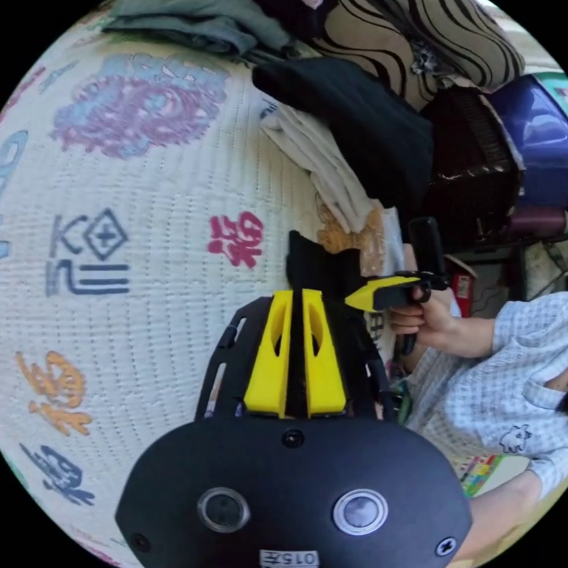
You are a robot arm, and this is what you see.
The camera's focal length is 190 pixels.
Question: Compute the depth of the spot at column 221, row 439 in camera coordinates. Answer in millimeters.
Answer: roughly 45mm

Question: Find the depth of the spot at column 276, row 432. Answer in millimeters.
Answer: roughly 46mm

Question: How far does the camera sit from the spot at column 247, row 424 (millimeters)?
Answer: roughly 49mm

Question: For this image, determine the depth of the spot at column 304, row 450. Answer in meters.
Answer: roughly 0.041m

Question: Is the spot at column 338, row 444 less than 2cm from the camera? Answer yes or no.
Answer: no

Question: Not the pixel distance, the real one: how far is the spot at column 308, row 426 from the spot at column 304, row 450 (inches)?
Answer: roughly 0.3in

